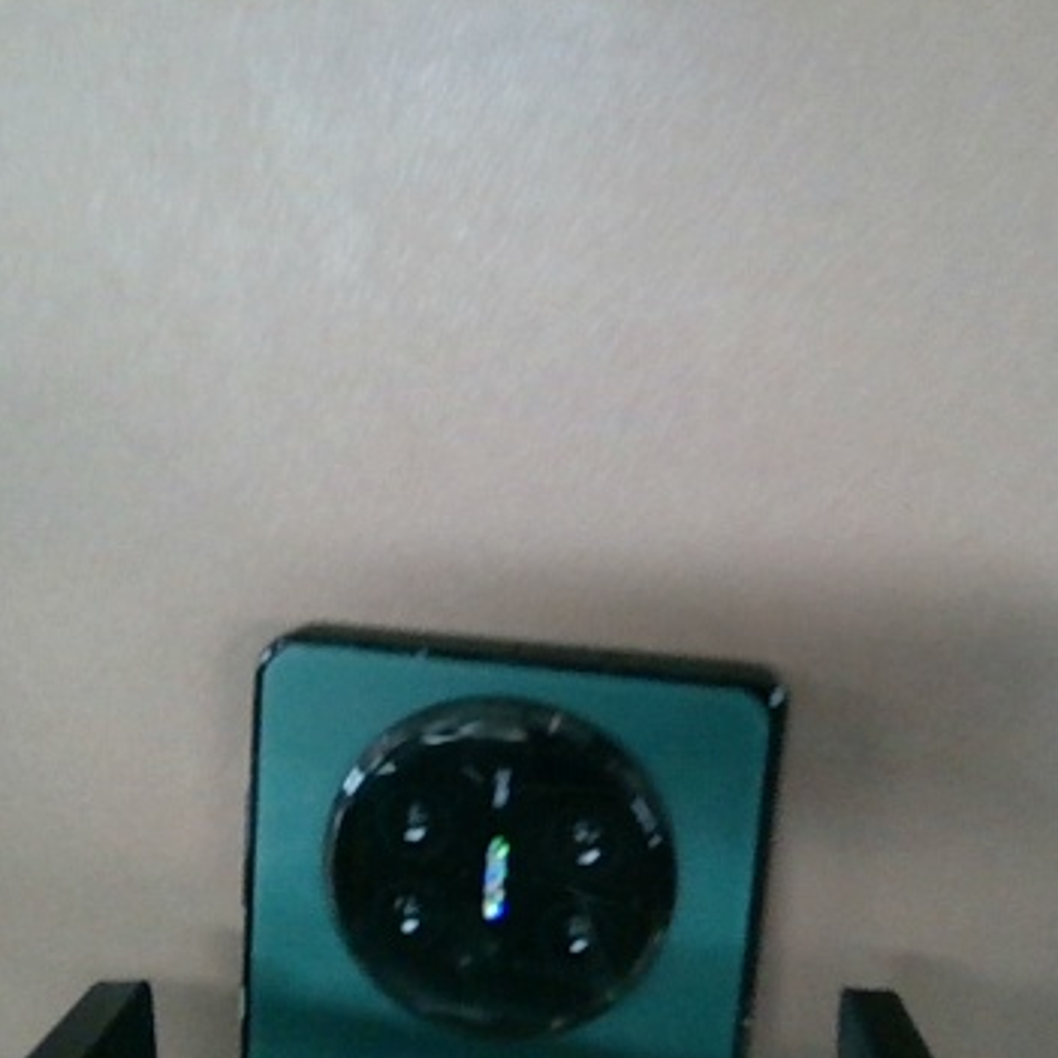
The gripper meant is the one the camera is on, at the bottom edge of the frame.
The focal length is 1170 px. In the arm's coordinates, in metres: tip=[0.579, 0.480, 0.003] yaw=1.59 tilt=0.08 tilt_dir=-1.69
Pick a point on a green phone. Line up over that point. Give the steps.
Green phone: at (492, 987)
Going straight down, the gripper lands at: (506, 1016)
Gap right in the image ≈ 0.000 m
Gap up in the image ≈ 0.010 m
Image right, in the arm's axes = (cos(yaw), sin(yaw)) = (cos(1.59), sin(1.59)) = (-0.019, 1.000)
Image up, in the arm's axes = (-sin(yaw), cos(yaw)) = (-1.000, -0.019)
Move = gap right × image right + gap up × image up = 0.000 × (-0.019, 1.000) + 0.010 × (-1.000, -0.019) = (-0.010, 0.000) m
New position = tip + move = (0.579, 0.480) + (-0.010, 0.000) = (0.569, 0.480) m
Length of the move = √((-0.010)² + 0.000²) = 0.010 m
Lined up before the move (within 0.02 m)? 0.010 < 0.02, so yes
